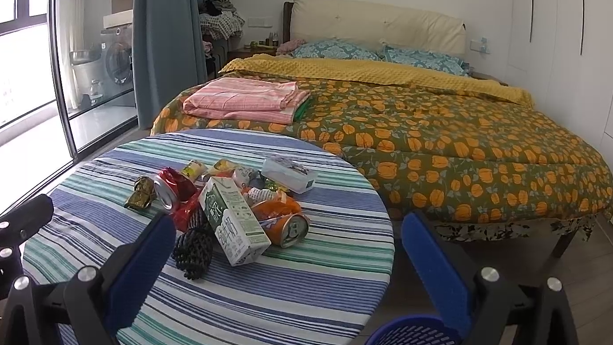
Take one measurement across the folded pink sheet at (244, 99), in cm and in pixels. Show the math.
Real size ≈ 35.7 cm
Opposite edges: (188, 96), (301, 103)
Size in pixels = sqrt((301 - 188)^2 + (103 - 96)^2) = 113 px
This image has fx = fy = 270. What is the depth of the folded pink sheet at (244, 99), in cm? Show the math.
Depth = focal length * real size / size in pixels = 270 * 35.7 / 113 = 85.3 cm
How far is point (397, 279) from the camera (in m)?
0.787
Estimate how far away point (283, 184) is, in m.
0.480
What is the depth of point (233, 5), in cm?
250.2
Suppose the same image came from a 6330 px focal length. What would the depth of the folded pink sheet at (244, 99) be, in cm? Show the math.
Depth = focal length * real size / size in pixels = 6330 * 35.7 / 113 = 1999.8 cm
